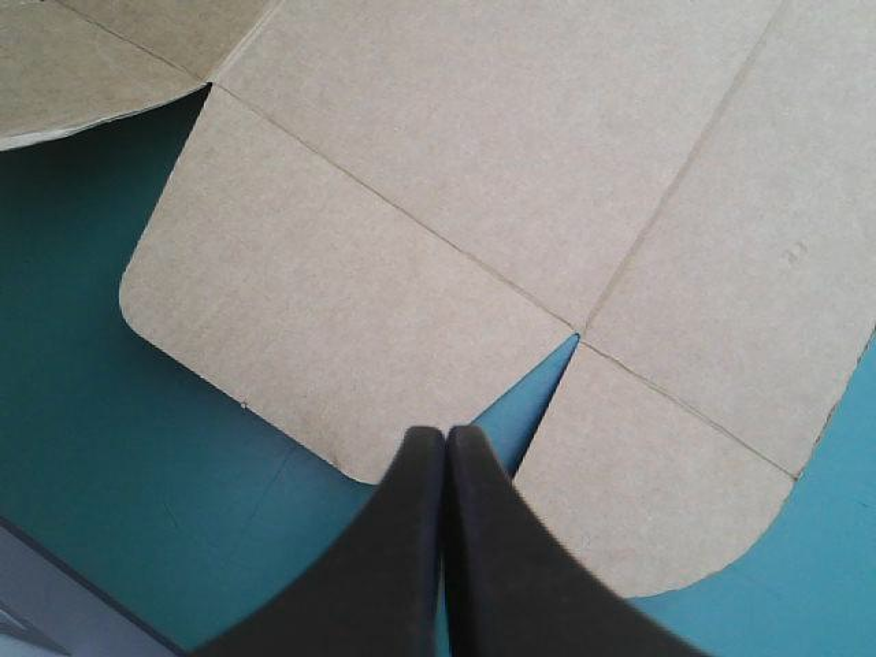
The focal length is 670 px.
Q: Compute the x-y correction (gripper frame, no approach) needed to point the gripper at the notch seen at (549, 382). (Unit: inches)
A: 1.6 right and 1.9 down
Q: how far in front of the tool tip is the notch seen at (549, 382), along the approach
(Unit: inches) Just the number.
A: 4.9
